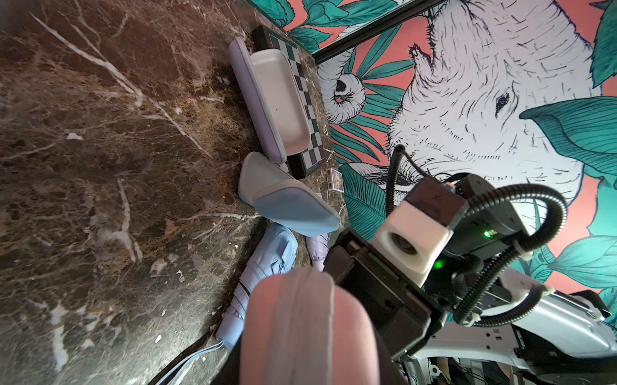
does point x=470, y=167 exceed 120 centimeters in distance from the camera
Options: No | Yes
No
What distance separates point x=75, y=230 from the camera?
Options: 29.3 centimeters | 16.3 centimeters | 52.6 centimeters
16.3 centimeters
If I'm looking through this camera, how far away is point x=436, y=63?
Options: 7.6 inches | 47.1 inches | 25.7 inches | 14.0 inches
25.7 inches
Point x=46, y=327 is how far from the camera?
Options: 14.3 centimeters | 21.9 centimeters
14.3 centimeters
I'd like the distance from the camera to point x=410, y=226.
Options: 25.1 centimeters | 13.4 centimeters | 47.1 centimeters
13.4 centimeters
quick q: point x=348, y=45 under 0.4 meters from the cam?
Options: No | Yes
No
